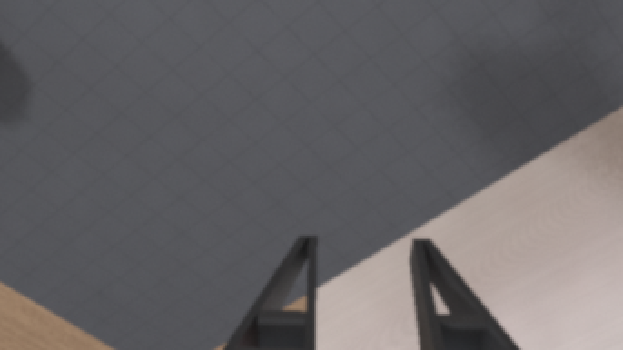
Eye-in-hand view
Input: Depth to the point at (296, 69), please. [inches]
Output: about 16.4 inches
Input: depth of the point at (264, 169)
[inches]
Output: about 18.5 inches
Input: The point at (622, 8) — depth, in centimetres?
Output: about 38.9 centimetres
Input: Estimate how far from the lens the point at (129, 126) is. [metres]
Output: about 0.446 metres
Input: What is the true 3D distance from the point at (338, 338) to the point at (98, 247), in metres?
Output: about 0.398 metres
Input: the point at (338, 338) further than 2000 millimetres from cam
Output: no
